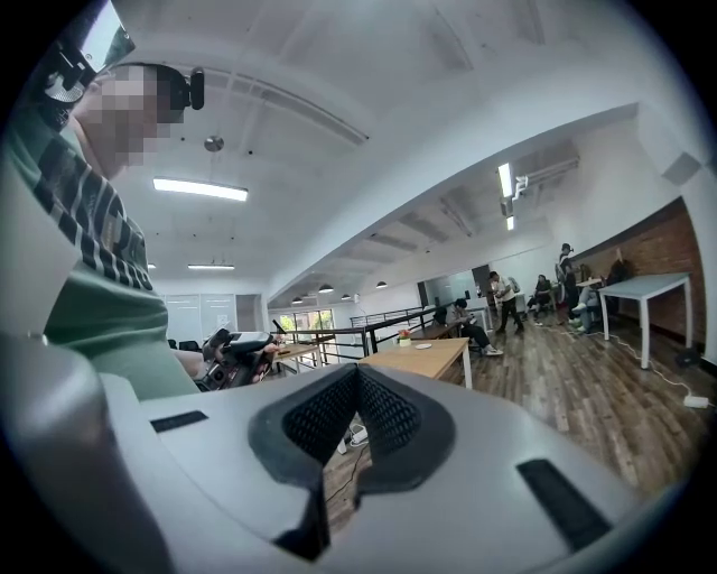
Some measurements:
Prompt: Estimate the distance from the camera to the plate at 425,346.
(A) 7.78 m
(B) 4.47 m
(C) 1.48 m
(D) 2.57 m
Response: C

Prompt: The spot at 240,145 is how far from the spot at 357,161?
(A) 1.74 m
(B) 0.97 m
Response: A

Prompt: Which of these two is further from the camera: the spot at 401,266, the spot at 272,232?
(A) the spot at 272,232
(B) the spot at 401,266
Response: B

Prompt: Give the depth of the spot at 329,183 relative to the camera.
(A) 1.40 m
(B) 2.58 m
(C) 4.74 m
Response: B

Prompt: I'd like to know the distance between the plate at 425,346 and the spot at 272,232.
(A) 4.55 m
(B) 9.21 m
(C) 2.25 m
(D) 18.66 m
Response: A

